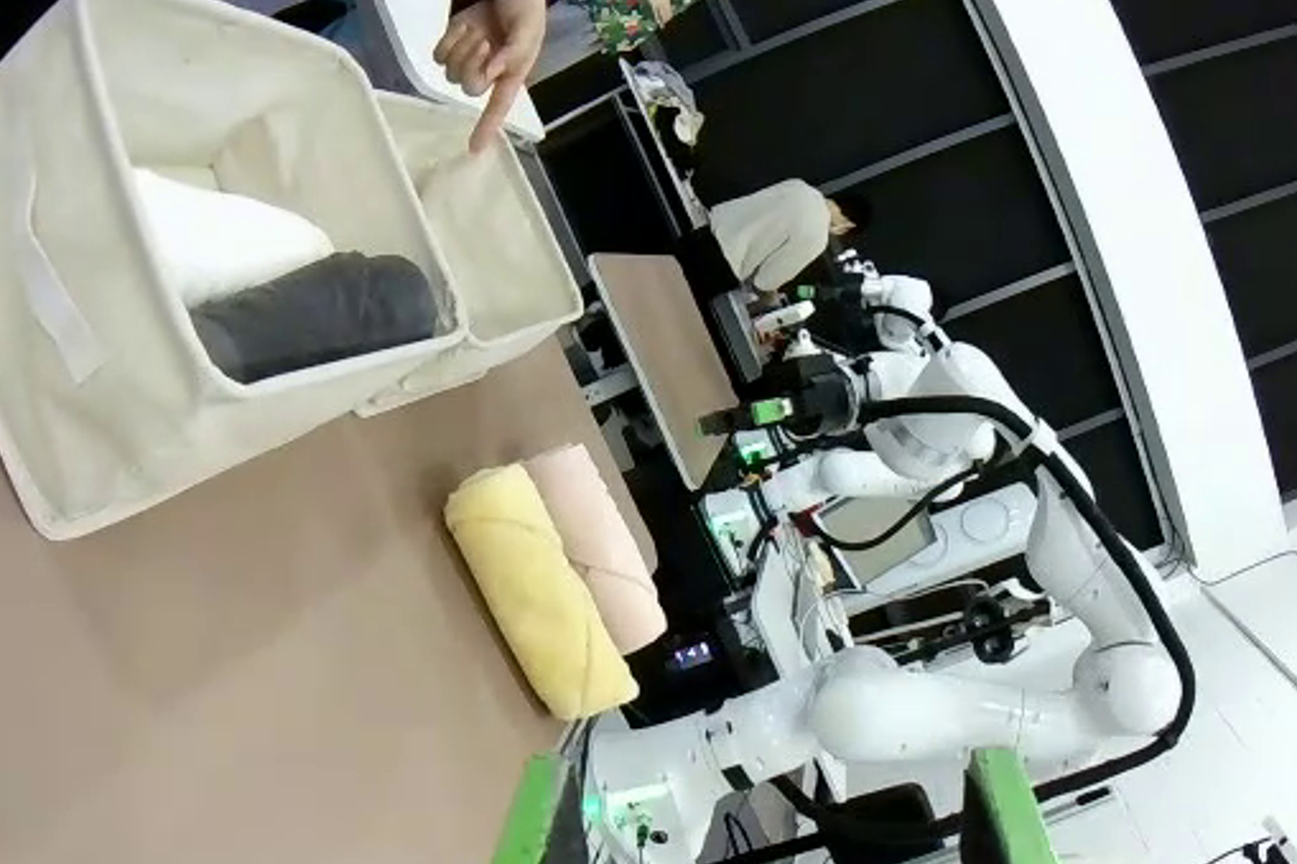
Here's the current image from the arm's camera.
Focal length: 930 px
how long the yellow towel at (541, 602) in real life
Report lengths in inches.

It measures roughly 8.4 inches.

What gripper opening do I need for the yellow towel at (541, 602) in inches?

About 2.9 inches, judging by the image.

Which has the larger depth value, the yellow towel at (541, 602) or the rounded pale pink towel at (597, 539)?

The farther one is the rounded pale pink towel.

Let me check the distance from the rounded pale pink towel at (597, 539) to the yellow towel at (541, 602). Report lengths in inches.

Close to 6.6 inches.

